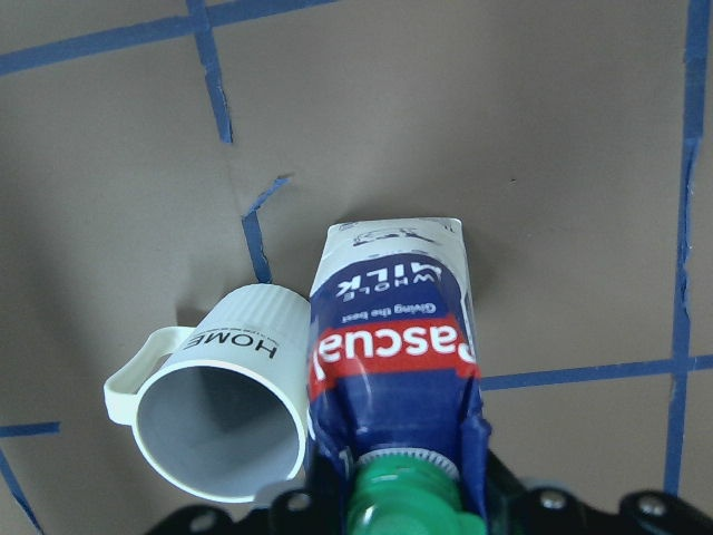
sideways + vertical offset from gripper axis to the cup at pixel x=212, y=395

The sideways and vertical offset from the gripper's axis to the cup at pixel x=212, y=395 is 9.9 cm left and 3.4 cm down.

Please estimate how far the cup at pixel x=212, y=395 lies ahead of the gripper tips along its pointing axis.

Projected onto the approach axis, the distance from the fingertips to the cup at pixel x=212, y=395 comes to 14.2 cm.

